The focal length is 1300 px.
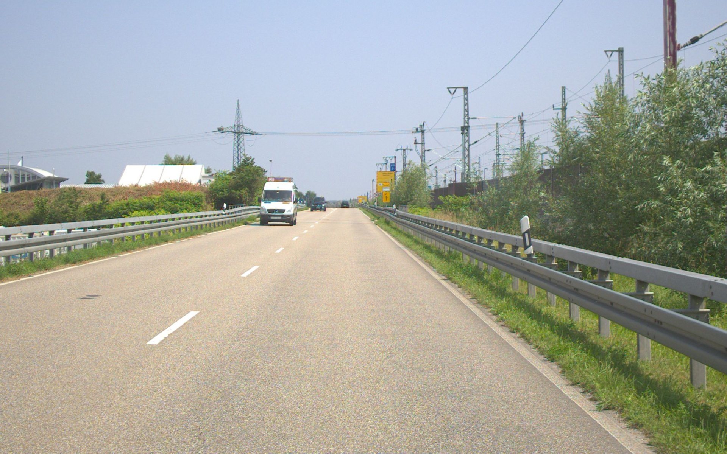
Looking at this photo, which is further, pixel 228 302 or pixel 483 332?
pixel 228 302

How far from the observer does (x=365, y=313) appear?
56.2ft

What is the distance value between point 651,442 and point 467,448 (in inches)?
46.8

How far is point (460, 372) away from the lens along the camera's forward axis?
11.5 m

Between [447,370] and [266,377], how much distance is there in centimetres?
172

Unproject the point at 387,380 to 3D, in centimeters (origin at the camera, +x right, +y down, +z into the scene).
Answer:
(23, 133, 1099)

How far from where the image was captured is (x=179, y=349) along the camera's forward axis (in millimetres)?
12943

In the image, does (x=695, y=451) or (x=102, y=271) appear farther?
(x=102, y=271)

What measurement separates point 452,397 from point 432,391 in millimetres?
217

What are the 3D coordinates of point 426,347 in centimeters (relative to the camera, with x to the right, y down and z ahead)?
(67, 128, 1341)

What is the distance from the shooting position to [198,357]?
12.3m

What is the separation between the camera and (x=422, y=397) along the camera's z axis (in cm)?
999

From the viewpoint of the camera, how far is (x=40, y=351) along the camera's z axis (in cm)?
1259

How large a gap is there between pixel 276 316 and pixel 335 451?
891cm

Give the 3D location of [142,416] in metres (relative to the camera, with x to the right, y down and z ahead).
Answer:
(-1.51, 1.33, 8.96)

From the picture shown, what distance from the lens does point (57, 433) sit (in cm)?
838

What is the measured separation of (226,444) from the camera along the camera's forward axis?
801 cm

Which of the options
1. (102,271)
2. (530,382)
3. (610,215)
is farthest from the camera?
(610,215)

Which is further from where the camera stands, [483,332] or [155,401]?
[483,332]

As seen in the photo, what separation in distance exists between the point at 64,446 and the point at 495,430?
2813 millimetres

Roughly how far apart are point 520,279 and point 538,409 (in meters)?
13.5

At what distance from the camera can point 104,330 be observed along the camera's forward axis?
14655 millimetres

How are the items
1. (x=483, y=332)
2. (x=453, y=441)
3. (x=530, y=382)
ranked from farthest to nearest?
(x=483, y=332), (x=530, y=382), (x=453, y=441)
